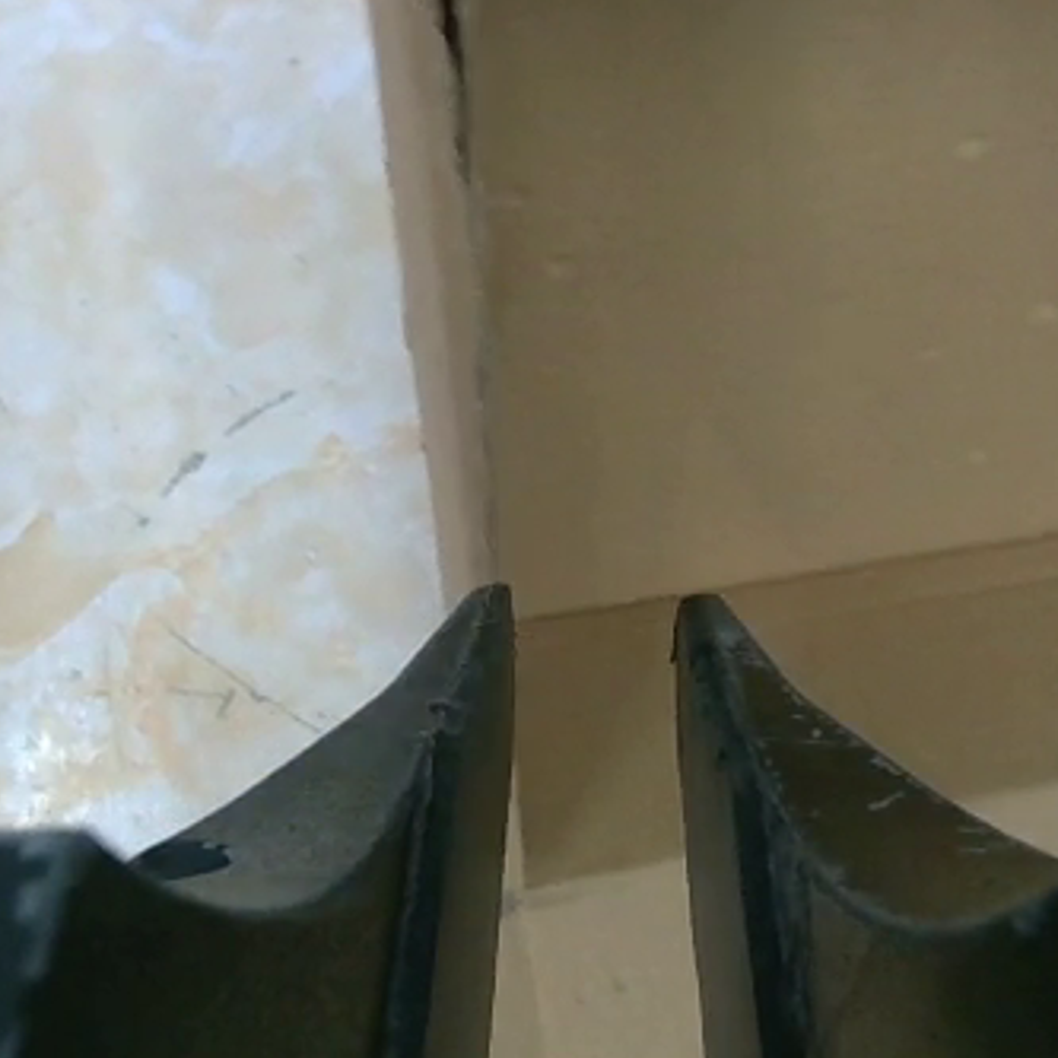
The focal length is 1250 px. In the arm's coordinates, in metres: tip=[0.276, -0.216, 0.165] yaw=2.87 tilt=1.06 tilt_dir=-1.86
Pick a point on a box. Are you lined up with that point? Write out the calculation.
Box: pixel (999, 163)
Where the gripper would land, going straight down: (599, 666)
Offset right in the picture ≈ 0.061 m
Offset up in the picture ≈ 0.074 m
Picture right, in the arm's axes = (cos(yaw), sin(yaw)) = (cos(2.87), sin(2.87)) = (-0.963, 0.268)
Picture up, in the arm's axes = (-sin(yaw), cos(yaw)) = (-0.268, -0.963)
Move = offset right * picture right + offset up * picture up = 0.061 * (-0.963, 0.268) + 0.074 * (-0.268, -0.963) = (-0.079, -0.055) m
New position = tip + move = (0.276, -0.216) + (-0.079, -0.055) = (0.197, -0.271) m
Length of the move = sqrt((-0.079)^2 + (-0.055)^2) = 0.096 m
Lined up (within 0.02 m)? 0.096 >= 0.02, so no
